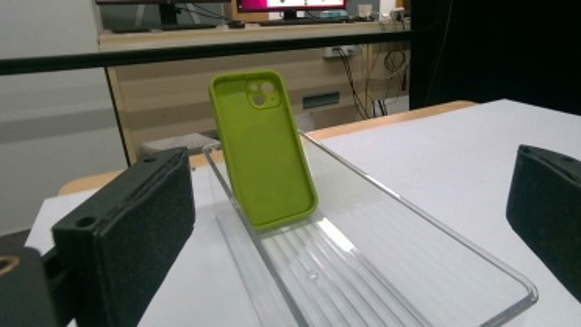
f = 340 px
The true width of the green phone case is 2.9 inches.
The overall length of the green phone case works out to 6.0 inches.
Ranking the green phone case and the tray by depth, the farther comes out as the green phone case.
